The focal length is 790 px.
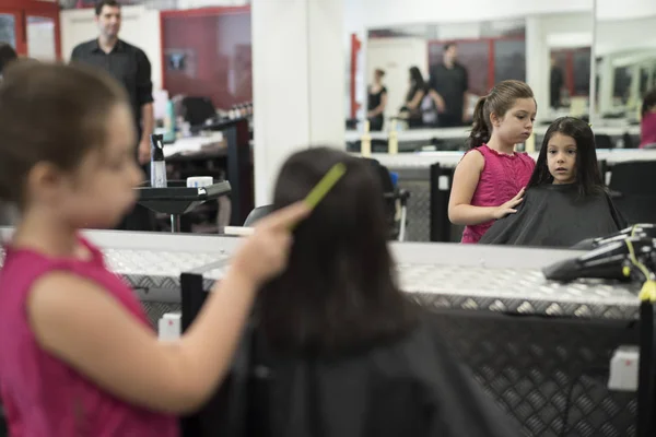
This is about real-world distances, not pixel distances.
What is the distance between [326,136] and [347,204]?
2007 mm

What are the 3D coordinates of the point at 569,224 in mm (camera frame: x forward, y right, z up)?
(2277, 691, -17)

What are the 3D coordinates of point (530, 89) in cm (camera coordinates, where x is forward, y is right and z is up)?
(276, 70, 45)

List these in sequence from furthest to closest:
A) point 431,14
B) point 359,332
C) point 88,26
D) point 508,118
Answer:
point 431,14 → point 88,26 → point 508,118 → point 359,332

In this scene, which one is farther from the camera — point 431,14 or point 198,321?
point 431,14

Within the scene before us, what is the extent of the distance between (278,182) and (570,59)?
4.99 metres

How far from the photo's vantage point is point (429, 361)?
1.13 m

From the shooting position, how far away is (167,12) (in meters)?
7.04

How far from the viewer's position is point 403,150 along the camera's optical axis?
14.8 ft

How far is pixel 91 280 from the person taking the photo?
0.97 metres

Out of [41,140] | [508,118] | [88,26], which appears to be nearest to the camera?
[41,140]

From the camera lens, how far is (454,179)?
2.66 metres

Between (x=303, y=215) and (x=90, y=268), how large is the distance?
288 millimetres

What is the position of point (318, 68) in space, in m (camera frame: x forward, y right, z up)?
(3.04, -0.04, 0.58)

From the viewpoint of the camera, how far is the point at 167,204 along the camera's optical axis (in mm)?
2680

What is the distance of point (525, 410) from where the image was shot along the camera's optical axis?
1.97 metres

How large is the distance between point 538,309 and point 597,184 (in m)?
0.86

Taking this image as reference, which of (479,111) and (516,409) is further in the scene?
(479,111)

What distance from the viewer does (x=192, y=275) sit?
5.46 feet

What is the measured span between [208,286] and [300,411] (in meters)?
0.60

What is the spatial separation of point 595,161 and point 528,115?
257 mm

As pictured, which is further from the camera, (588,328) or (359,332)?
(588,328)

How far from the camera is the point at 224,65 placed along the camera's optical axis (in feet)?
27.1
